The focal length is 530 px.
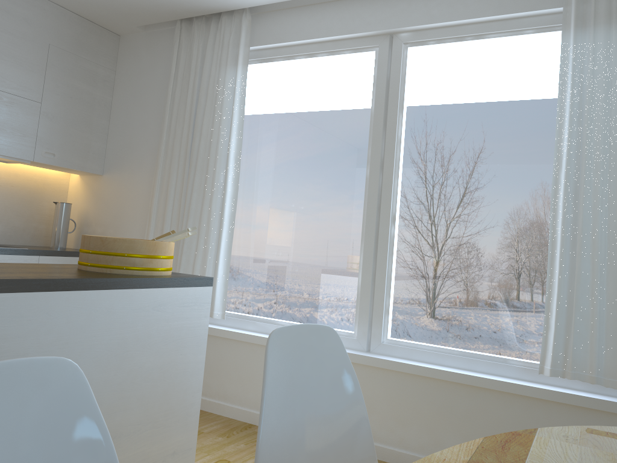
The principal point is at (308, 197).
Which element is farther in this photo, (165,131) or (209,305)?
(165,131)

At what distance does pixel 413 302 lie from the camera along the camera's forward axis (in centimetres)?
303

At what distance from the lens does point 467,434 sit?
272 centimetres

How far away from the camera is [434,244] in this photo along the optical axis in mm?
3019

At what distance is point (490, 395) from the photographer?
270 cm

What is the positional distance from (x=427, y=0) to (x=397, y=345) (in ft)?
6.57

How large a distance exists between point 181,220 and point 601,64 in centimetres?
267

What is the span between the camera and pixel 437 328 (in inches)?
116

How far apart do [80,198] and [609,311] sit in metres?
3.78

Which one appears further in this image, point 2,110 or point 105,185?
point 105,185

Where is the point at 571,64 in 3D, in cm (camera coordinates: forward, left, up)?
(265, -131, 66)

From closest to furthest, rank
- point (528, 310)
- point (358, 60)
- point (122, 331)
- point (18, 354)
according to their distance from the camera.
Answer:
point (18, 354), point (122, 331), point (528, 310), point (358, 60)

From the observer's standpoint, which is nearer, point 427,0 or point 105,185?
point 427,0

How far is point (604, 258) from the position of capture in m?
2.45

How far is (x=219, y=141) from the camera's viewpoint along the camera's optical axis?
11.8 ft

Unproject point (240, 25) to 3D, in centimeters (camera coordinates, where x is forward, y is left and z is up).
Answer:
(373, 47, 121)

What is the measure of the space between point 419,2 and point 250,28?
3.90ft

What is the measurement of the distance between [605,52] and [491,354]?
63.2 inches

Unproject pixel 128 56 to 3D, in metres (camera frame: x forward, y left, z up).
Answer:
(4.28, 1.45, 1.13)

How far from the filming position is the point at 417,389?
2869 millimetres

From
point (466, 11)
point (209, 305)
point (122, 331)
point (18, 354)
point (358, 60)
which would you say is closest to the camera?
point (18, 354)

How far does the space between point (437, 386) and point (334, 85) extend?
191 centimetres

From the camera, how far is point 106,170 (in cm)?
423
